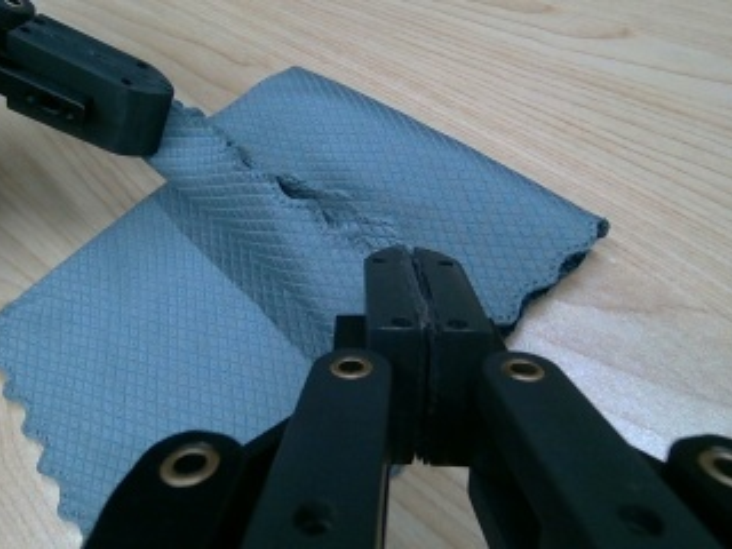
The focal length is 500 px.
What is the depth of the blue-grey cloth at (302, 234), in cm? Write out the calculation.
True size ~ 15.1 cm
Endpoints: (7, 379), (474, 151)
Size in the image = sqrt((474 - 7)**2 + (379 - 151)**2) = 520 px
Depth = focal length * true size / size in the image = 500 * 15.1 / 520 = 14.5 cm
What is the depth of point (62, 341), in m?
0.149
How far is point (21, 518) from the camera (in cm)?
12.3
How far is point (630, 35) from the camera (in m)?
0.186
